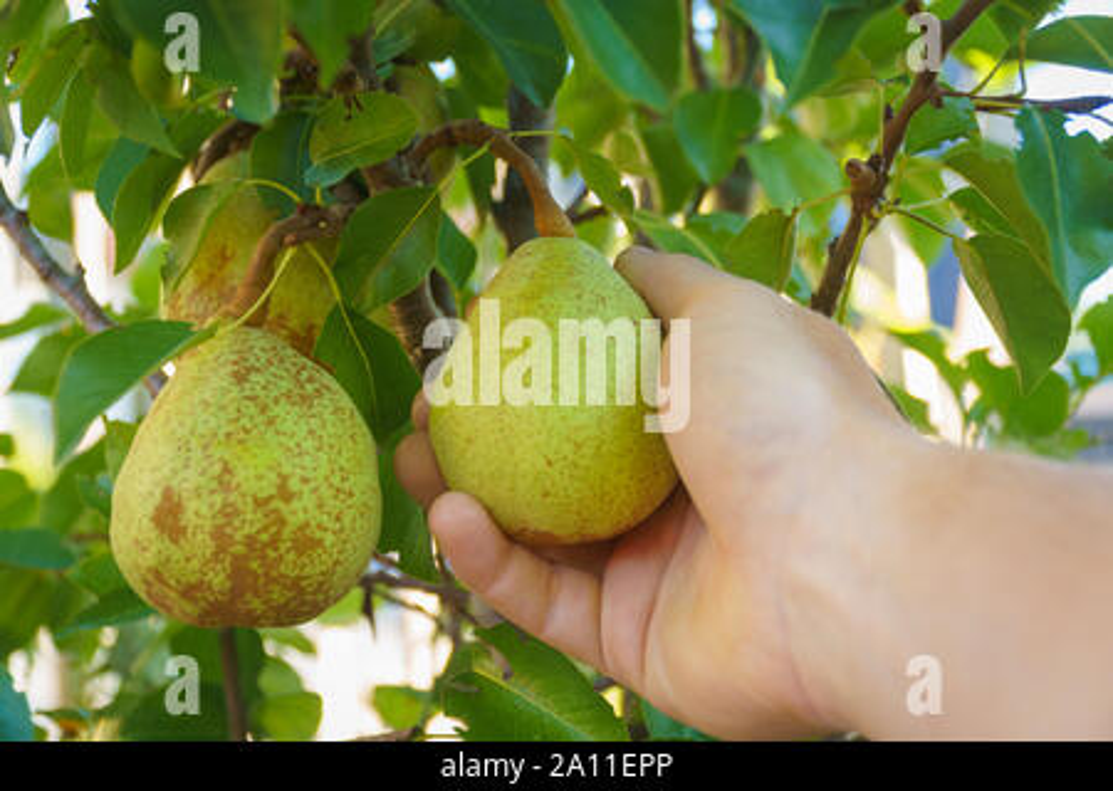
the pear at pixel (x=557, y=436) distance from viewpoint (centimeters): 45.6
3D dist the green leaf at pixel (x=530, y=695) to the pear at pixel (x=557, y=436) (centimeters): 10.9
nearer item, the surface at (x=834, y=648) vs the green leaf at pixel (x=530, y=695): surface at (x=834, y=648)
farther item, the surface at (x=1057, y=678) vs the surface at (x=577, y=260): surface at (x=577, y=260)
the surface at (x=572, y=636) camera distance (centimeters): 53.6
distance between the surface at (x=572, y=636) and the surface at (x=834, y=648) (centimeters): 11.1
distance from the surface at (x=577, y=260) to the surface at (x=1057, y=678) (centimeters): 17.0
